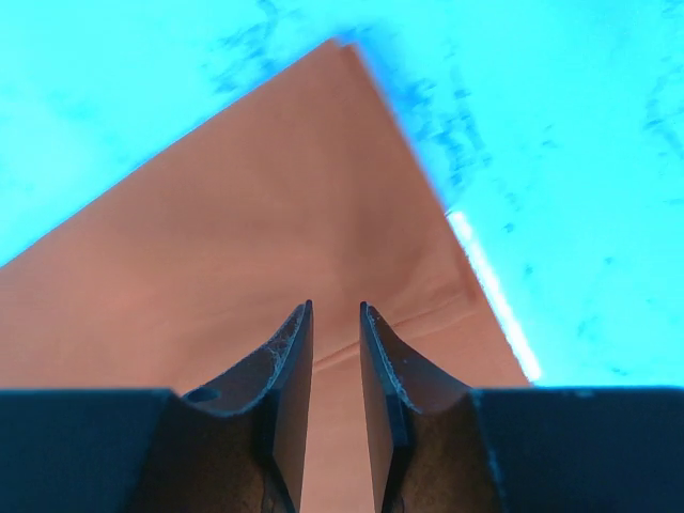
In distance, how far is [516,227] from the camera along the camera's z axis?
0.171 meters

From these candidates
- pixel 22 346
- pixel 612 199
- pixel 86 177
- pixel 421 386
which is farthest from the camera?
pixel 22 346

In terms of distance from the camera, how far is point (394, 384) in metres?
0.080

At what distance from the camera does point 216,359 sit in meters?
0.202

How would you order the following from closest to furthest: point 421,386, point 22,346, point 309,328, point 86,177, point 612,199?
point 421,386 < point 309,328 < point 612,199 < point 86,177 < point 22,346

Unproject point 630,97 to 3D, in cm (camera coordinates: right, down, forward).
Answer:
(10.9, -6.0, 15.5)

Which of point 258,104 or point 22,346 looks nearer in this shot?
point 258,104

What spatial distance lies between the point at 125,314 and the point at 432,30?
7.38 inches

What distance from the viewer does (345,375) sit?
19.5 centimetres

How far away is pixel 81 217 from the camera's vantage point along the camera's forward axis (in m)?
0.196

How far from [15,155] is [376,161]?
16.9 cm

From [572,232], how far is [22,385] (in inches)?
11.05

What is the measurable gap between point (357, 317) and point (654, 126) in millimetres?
138

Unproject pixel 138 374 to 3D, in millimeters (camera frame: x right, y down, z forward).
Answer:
(-102, 59, 210)

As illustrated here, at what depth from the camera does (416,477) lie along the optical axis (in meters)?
0.059

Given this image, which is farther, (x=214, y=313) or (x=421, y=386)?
(x=214, y=313)

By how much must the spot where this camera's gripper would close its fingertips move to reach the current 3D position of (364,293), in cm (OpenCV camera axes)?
(1.3, -0.5, 3.6)

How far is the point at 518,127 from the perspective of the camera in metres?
0.163

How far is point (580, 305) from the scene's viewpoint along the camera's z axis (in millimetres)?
173

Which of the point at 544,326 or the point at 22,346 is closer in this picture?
the point at 544,326

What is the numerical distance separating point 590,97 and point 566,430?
0.164 metres

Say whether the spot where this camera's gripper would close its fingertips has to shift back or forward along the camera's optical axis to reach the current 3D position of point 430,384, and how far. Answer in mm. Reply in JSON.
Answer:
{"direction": "back", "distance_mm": 70}

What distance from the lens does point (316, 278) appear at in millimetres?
187

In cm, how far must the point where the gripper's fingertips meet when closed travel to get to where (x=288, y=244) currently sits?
5.0

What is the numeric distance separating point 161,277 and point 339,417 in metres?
0.108

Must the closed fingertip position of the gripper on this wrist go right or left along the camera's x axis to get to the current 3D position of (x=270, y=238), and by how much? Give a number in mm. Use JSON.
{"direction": "left", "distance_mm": 29}

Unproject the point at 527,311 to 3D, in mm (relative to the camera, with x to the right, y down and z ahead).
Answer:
(80, 23, 177)
